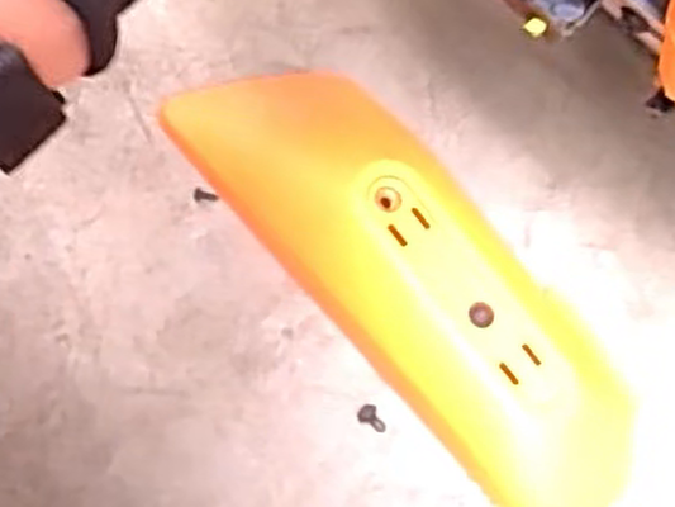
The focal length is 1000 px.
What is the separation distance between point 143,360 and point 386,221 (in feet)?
0.526

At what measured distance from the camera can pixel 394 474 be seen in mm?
559

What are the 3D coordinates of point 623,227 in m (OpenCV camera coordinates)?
(0.170, -0.015, 0.598)

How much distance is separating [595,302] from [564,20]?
0.739ft

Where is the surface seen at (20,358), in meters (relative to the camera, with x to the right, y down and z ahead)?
(-0.181, 0.060, 0.570)

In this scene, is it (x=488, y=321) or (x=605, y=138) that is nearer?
(x=488, y=321)

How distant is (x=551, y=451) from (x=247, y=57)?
11.50 inches

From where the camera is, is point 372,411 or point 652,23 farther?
point 372,411

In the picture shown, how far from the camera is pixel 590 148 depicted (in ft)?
1.999

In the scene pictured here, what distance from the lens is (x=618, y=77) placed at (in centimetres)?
62.3

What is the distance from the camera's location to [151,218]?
590 millimetres

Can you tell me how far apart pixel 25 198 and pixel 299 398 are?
0.652 ft

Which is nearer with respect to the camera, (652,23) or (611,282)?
(652,23)

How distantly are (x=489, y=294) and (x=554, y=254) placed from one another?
0.231 ft

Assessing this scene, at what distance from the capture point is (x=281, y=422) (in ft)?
1.850

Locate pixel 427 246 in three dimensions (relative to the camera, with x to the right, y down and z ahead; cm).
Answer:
(4.9, -0.4, 54.3)

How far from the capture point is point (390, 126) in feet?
1.844

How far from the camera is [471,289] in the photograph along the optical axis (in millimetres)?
541

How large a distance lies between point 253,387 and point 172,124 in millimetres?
163

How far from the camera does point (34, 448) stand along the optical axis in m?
0.555

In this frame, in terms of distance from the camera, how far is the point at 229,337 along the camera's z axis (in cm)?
57.3

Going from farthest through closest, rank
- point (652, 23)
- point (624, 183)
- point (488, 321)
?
point (624, 183) > point (488, 321) > point (652, 23)

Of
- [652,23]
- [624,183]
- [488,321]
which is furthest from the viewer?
[624,183]
